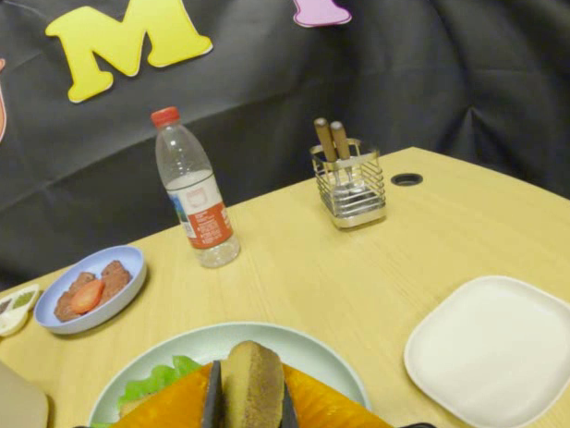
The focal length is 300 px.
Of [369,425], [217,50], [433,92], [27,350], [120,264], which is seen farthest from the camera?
[433,92]

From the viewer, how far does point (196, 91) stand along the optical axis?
586mm

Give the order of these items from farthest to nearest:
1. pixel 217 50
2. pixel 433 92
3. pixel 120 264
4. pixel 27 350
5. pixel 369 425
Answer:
1. pixel 433 92
2. pixel 217 50
3. pixel 120 264
4. pixel 27 350
5. pixel 369 425

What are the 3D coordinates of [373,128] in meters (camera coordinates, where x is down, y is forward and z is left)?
(-0.266, 0.746, -0.241)

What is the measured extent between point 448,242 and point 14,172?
0.853 meters

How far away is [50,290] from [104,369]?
243 millimetres

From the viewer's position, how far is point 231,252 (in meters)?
0.376

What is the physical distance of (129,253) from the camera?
420 mm

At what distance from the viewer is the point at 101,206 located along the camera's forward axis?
58.7cm

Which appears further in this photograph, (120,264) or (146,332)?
(120,264)

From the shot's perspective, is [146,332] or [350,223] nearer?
[146,332]

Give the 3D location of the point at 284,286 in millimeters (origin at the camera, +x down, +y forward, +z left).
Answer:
(88, 310, 0)

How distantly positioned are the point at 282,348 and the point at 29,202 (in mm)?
693

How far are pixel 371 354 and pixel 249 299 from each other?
148 millimetres

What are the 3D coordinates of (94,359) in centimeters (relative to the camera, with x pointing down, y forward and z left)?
(17.7, 23.4, 20.2)

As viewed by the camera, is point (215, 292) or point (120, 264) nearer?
point (215, 292)

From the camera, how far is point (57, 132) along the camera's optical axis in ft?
1.638

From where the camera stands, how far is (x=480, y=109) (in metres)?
0.694

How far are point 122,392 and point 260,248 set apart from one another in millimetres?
276

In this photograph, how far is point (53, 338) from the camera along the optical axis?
10.67 inches

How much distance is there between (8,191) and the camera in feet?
1.563

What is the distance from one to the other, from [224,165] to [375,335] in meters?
0.549

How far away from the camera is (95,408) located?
0.141 m
